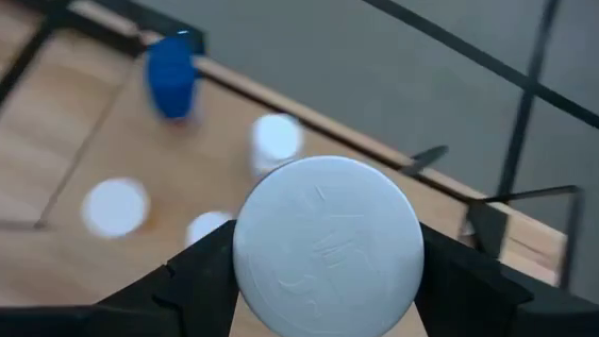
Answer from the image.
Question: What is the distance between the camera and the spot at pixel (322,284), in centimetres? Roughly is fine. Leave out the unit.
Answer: 9

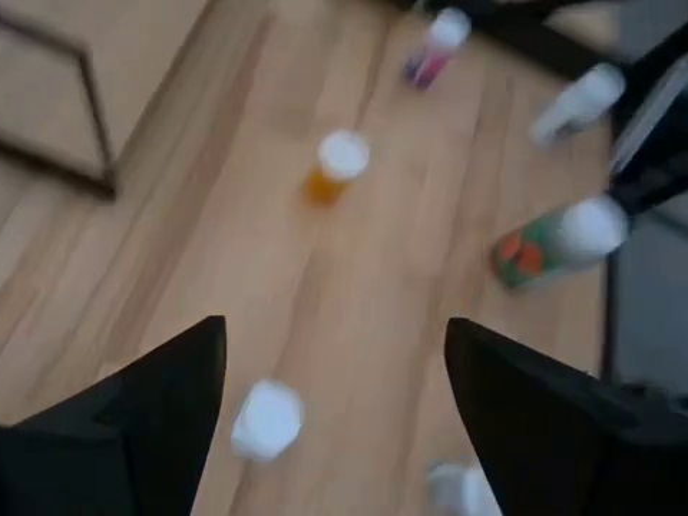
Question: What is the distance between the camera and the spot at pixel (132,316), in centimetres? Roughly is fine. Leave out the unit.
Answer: 37

